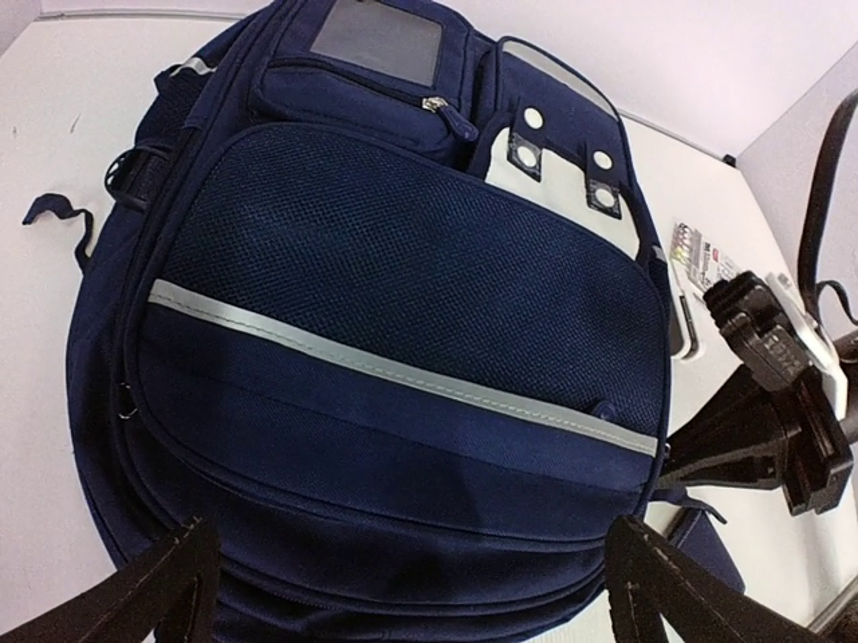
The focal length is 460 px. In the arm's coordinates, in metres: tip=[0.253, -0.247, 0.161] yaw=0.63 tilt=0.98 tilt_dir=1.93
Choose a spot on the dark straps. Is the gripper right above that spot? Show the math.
Dark straps: at (54, 205)
Spot straight below the gripper: (351, 538)
Gap right in the picture ≈ -0.221 m
Gap up in the picture ≈ 0.194 m
Picture right, in the arm's axes = (cos(yaw), sin(yaw)) = (cos(0.63), sin(0.63)) = (0.808, 0.589)
Picture up, in the arm's axes = (-sin(yaw), cos(yaw)) = (-0.589, 0.808)
Move = gap right * picture right + gap up * picture up = -0.221 * (0.808, 0.589) + 0.194 * (-0.589, 0.808) = (-0.293, 0.027) m
Target = tip + move = (0.253, -0.247) + (-0.293, 0.027) = (-0.040, -0.220) m
Distance to move = sqrt((-0.293)^2 + 0.027^2) = 0.294 m
Lined up (within 0.02 m)? 0.294 >= 0.02, so no
